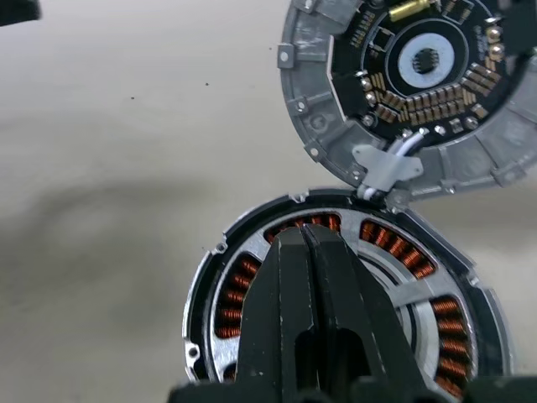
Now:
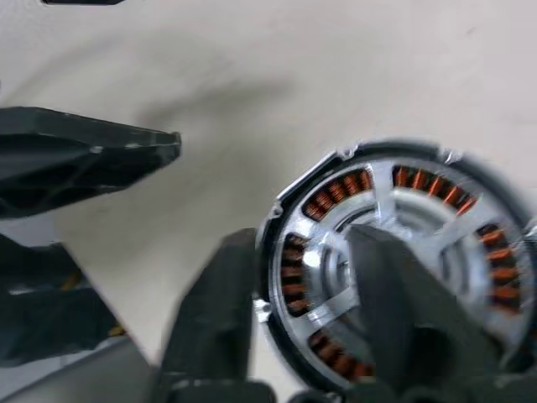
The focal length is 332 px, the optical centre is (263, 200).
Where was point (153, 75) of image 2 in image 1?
[43, 147]
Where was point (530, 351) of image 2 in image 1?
on the gripper
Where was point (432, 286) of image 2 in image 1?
on the gripper
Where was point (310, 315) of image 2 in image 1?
moved
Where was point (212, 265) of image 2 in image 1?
on the gripper
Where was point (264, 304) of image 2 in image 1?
on the gripper
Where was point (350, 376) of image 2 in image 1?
on the gripper
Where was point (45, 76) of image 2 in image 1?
out of view
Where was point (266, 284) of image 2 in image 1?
on the gripper
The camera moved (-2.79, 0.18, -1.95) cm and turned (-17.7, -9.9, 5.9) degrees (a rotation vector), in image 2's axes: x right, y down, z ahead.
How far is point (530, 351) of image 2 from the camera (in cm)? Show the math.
In image 1: it moves with the camera, so can't triangulate
Depth: about 7.6 cm
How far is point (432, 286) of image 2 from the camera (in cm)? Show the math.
In image 1: it moves with the camera, so can't triangulate
Depth: about 6.8 cm
